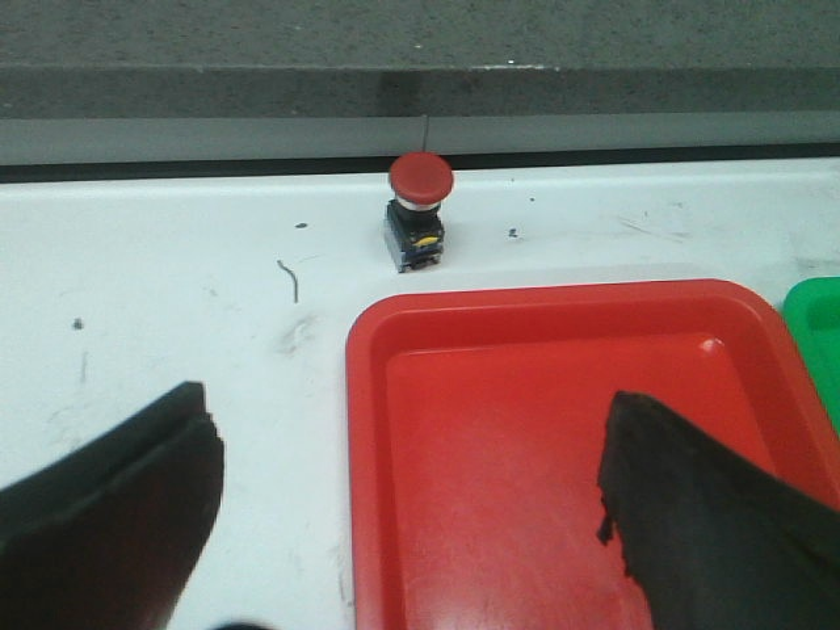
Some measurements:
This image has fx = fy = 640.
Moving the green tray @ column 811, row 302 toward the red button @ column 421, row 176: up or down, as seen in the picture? Up
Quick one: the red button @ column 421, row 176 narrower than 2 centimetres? No
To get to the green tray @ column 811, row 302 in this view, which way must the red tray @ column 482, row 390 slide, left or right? Right
